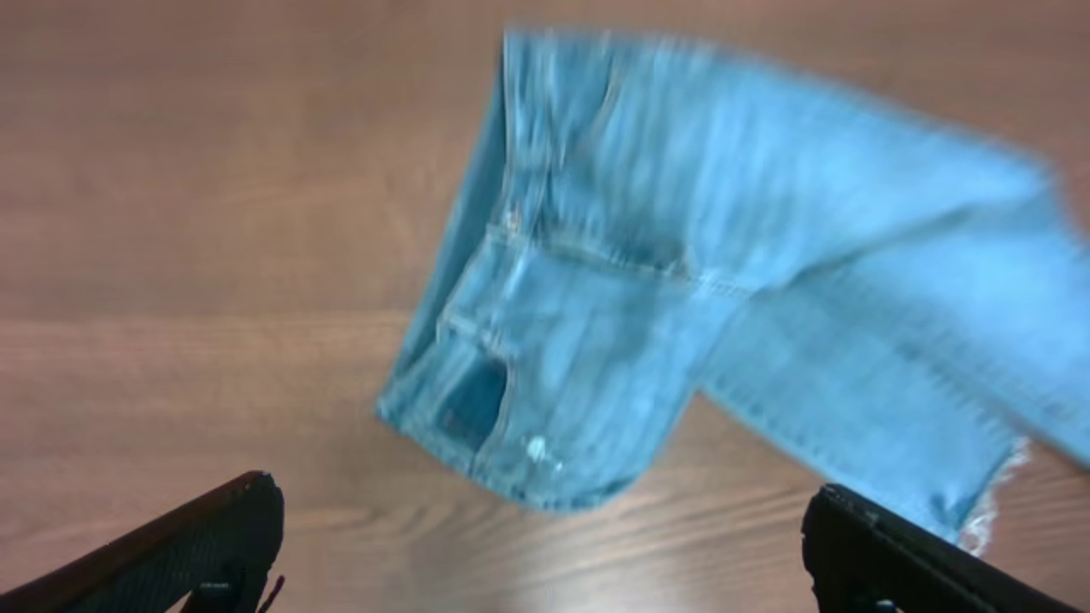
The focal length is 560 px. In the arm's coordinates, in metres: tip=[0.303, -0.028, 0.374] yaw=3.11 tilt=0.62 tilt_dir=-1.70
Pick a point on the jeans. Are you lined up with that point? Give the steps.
Jeans: pixel (683, 324)
Spot straight below the gripper: (514, 421)
Error right in the image ~ 0.125 m
Error up in the image ~ 0.075 m
Image right, in the arm's axes = (cos(yaw), sin(yaw)) = (cos(3.11), sin(3.11)) = (-1.000, 0.032)
Image up, in the arm's axes = (-sin(yaw), cos(yaw)) = (-0.032, -1.000)
Move = error right * image right + error up * image up = 0.125 * (-1.000, 0.032) + 0.075 * (-0.032, -1.000) = (-0.127, -0.071) m
New position = tip + move = (0.303, -0.028) + (-0.127, -0.071) = (0.176, -0.099) m
Length of the move = sqrt((-0.127)**2 + (-0.071)**2) = 0.145 m
Lined up (within 0.02 m)? 0.145 >= 0.02, so no
